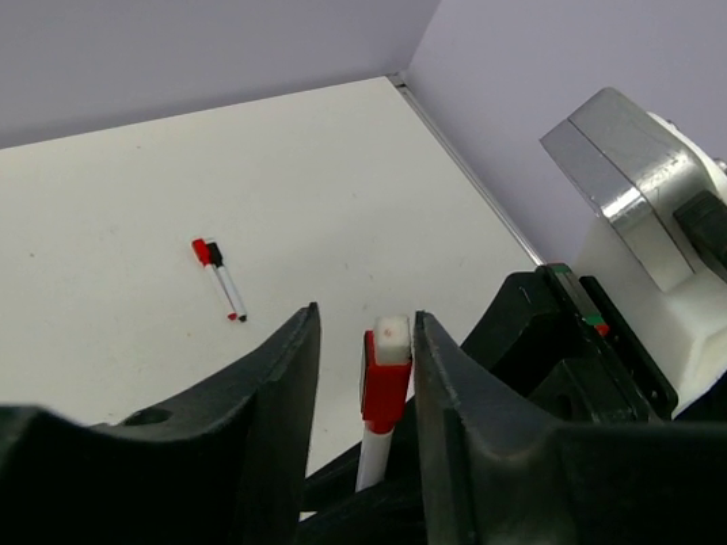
How far away from the viewer does point [210, 305] sit? Answer in cm. Format: JSON
Answer: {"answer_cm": 61.2}
How far away from the viewer does point [486, 35] sit? Answer in cm. Format: JSON
Answer: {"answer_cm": 81.7}
How far away from the viewer does point [661, 460] sit? Answer in cm. Format: JSON
Answer: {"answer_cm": 3.2}
How far away from the viewer does point [589, 262] sit? Answer in cm. Format: JSON
Answer: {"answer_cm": 17.3}
